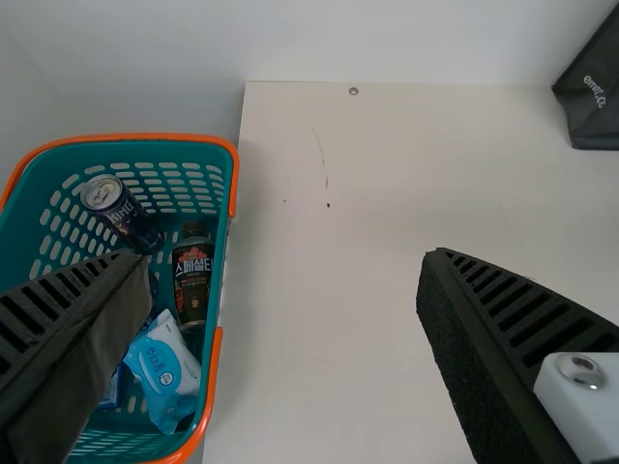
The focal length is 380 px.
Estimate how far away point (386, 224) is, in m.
0.486
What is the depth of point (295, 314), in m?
0.434
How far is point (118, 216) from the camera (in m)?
0.498
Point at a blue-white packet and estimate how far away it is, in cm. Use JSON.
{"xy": [160, 360], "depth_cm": 48.9}
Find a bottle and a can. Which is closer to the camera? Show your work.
Bottle: pixel (191, 255), depth ≈ 53.9 cm
Can: pixel (106, 197), depth ≈ 48.7 cm
Depths: 48.7 < 53.9
Closer to the camera: can
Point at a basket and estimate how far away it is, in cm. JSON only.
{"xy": [181, 174], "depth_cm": 54.4}
